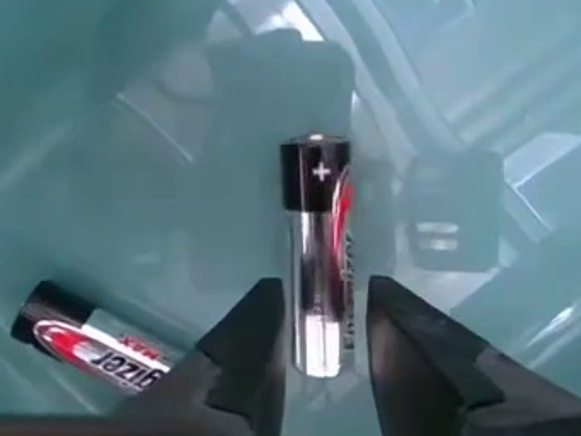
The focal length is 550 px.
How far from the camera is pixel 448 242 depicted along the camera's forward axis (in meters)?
0.12

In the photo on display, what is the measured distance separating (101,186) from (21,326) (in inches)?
1.35

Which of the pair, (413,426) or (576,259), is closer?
(413,426)

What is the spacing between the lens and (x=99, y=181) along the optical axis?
11.7 cm

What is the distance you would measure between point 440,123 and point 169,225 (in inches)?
2.43

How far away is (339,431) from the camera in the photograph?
13.0 centimetres

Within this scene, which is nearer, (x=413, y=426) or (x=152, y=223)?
(x=413, y=426)

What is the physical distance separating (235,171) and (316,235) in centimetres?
2.4

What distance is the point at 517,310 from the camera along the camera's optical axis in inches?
4.93

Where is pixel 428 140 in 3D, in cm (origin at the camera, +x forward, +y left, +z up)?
(11.6, -2.9, 1.6)

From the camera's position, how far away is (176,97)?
114mm

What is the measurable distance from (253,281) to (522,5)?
80mm

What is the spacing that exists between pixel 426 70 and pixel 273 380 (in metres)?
0.07

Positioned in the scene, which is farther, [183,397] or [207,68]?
[207,68]

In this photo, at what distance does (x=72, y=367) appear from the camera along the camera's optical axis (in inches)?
4.90

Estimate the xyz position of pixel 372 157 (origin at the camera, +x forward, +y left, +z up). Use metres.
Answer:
(0.117, -0.017, 0.013)

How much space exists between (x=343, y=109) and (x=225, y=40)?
0.03 m

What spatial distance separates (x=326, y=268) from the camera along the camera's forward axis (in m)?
0.11

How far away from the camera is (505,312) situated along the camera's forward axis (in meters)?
0.12

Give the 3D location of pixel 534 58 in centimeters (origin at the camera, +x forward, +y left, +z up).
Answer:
(11.4, -5.0, 3.3)

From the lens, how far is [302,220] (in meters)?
0.11
